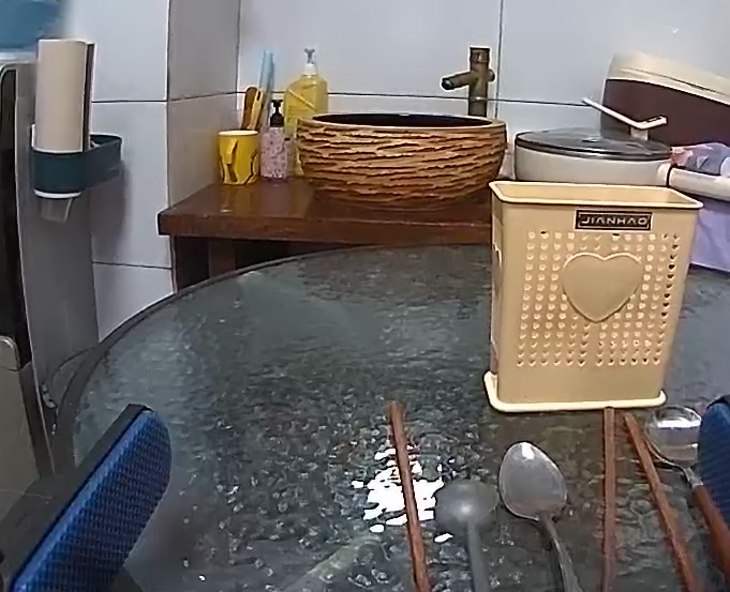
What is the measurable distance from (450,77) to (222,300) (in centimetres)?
80.1

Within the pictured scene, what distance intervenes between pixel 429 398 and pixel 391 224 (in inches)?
22.76

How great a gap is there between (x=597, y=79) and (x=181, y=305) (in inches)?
43.89

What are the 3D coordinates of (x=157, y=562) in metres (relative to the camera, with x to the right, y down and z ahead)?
(-0.109, 0.139, 0.309)

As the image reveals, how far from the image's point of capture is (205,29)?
1200 mm

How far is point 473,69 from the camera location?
4.261 feet

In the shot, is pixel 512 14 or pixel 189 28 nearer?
pixel 189 28

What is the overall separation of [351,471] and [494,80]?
3.905 ft

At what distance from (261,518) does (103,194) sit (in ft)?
3.10

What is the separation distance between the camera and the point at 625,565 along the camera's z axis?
0.987 feet

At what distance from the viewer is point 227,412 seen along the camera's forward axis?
0.46m

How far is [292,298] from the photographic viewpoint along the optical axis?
700 millimetres

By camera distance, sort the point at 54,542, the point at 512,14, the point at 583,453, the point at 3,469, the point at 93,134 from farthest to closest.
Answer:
the point at 512,14 → the point at 93,134 → the point at 3,469 → the point at 583,453 → the point at 54,542

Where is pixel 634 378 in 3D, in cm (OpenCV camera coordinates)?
(19.5, 6.4, 45.2)

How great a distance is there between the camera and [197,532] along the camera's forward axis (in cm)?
33.7

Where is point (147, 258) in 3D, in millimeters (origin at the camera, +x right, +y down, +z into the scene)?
(-403, -62, 1170)

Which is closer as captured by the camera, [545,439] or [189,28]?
[545,439]

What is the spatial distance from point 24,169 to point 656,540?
943 millimetres

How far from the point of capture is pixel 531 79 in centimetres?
138.1

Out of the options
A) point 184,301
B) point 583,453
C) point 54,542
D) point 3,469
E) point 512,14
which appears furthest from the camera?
point 512,14

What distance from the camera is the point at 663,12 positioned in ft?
4.25

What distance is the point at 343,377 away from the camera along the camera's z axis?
20.54 inches

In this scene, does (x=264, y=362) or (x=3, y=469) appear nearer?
(x=264, y=362)
